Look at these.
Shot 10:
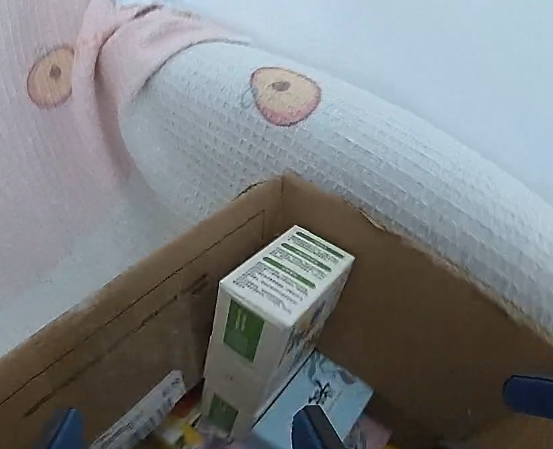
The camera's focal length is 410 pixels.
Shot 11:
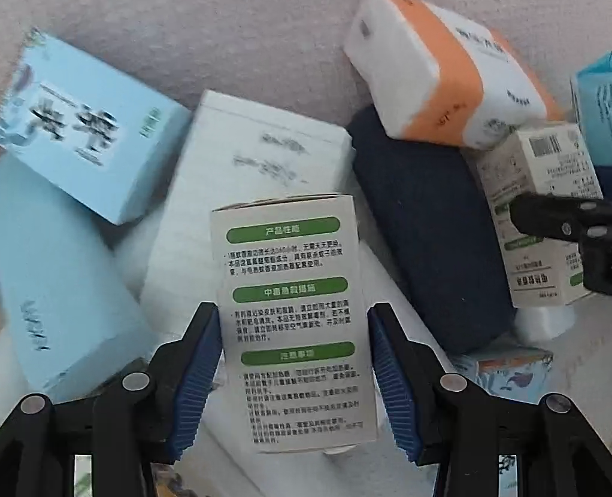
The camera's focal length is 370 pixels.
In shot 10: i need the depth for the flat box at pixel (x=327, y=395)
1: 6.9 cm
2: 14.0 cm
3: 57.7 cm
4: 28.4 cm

4

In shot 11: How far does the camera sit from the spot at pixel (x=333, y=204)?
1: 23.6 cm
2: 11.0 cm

2

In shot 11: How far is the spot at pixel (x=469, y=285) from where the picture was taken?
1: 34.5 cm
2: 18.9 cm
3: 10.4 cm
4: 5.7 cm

2

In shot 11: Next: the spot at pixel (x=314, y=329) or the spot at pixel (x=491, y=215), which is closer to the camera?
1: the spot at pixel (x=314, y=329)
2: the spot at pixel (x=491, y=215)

1

